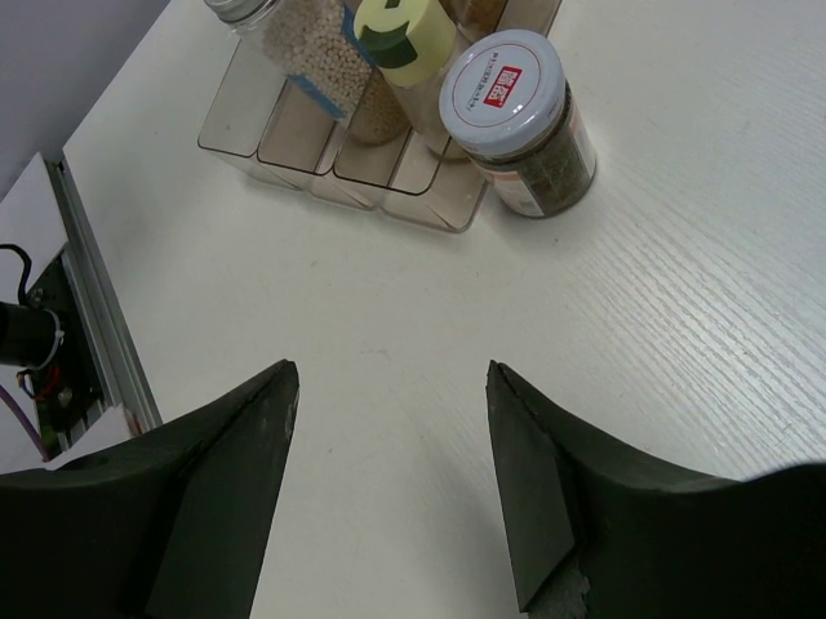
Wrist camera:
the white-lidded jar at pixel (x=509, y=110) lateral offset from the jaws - right by 5.0 cm
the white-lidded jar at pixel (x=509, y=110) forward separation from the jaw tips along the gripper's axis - 14.1 cm
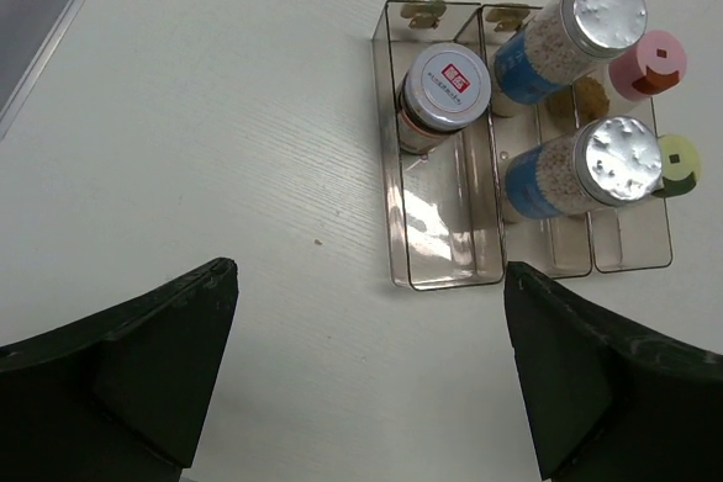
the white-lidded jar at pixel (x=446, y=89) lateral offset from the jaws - right by 4.6 cm
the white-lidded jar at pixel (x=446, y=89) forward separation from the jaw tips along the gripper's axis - 20.4 cm
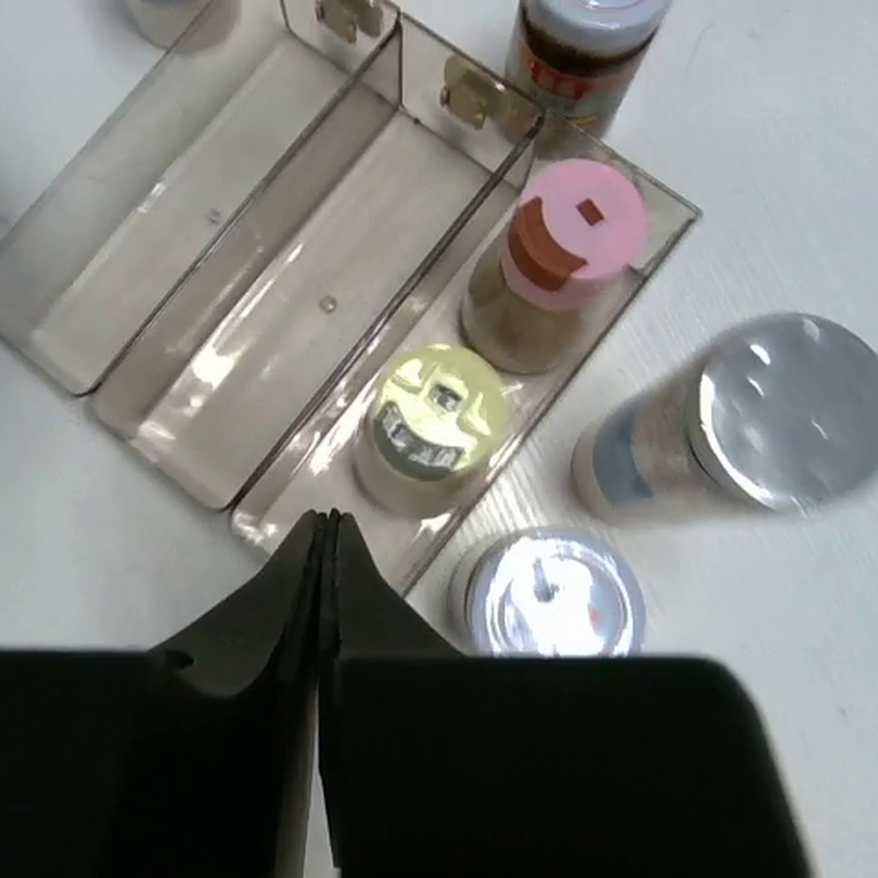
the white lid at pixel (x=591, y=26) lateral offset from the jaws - right by 9.8 cm
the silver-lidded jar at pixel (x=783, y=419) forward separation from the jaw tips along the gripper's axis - 5.4 cm
